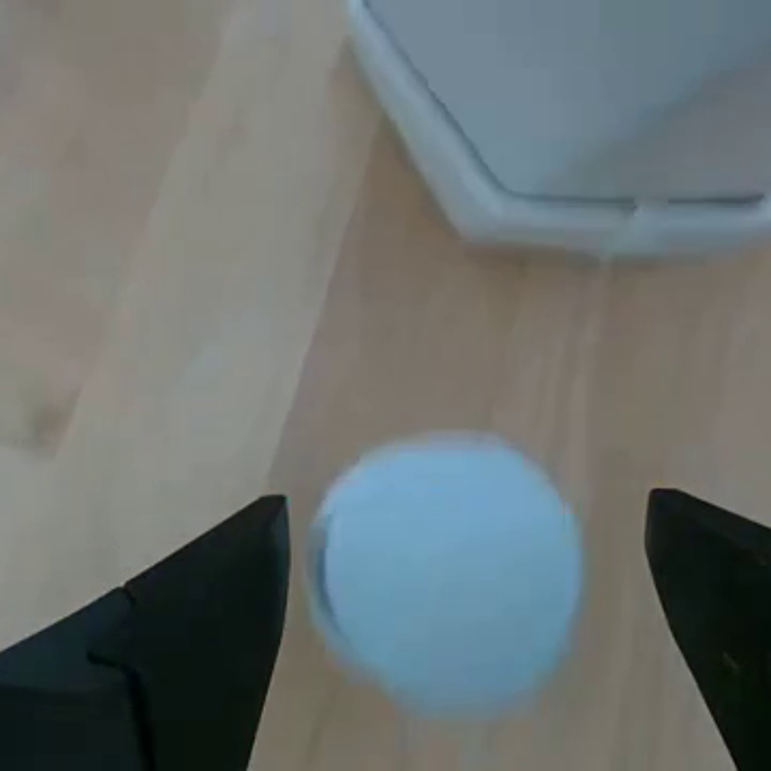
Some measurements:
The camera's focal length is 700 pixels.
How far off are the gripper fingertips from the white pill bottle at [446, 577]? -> 0.021 m.
